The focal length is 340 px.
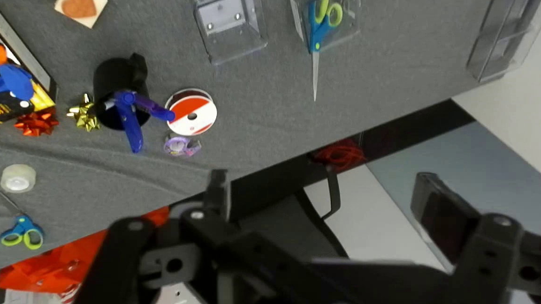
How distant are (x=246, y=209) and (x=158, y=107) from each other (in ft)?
2.949

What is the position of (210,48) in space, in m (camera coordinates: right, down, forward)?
(-0.099, -0.172, 0.567)

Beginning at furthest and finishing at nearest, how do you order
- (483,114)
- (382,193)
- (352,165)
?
(352,165) → (382,193) → (483,114)

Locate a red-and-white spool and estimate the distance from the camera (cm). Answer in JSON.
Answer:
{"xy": [200, 116], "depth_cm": 68.0}

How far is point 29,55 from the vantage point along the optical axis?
0.498 m

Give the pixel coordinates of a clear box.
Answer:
(231, 40)

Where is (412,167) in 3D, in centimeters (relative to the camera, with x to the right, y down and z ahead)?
(85.0, 9.5, 209.2)

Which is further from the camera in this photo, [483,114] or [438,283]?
[483,114]

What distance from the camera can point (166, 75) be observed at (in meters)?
0.624

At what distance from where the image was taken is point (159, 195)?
84.8 centimetres

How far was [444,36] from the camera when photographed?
0.796 meters

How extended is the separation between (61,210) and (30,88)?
0.388 meters

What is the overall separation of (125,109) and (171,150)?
0.206 m

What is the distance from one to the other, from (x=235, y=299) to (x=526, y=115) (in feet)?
3.156

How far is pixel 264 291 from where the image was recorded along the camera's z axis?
8.1cm

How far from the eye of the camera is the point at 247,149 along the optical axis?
841 mm

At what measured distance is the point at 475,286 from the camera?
0.261 ft

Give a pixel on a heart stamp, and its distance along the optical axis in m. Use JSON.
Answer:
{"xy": [79, 1], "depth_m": 0.469}

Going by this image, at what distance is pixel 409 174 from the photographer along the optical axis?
2071mm

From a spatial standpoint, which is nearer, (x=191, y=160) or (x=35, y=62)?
(x=35, y=62)
